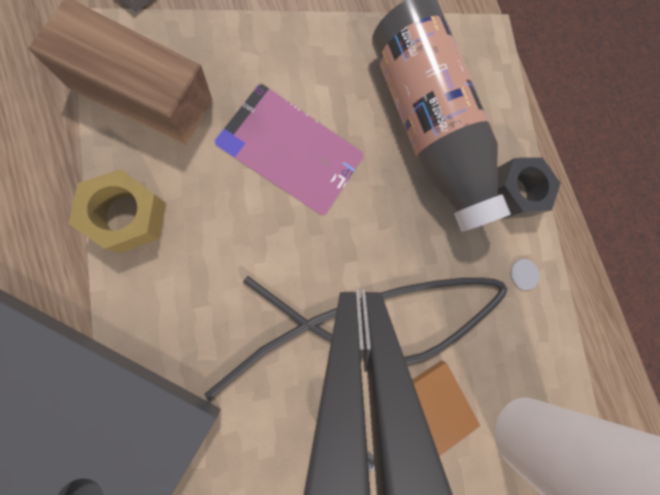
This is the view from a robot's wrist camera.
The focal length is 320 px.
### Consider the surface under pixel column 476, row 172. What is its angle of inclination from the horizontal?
roughly 27 deg

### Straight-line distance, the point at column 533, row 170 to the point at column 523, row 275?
roughly 7.5cm

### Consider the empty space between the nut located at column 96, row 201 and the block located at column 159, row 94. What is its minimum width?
roughly 3.4cm

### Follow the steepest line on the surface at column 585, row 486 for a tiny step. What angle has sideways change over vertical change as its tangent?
roughly 5 deg

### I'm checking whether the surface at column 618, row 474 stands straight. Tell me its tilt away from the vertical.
roughly 5 deg

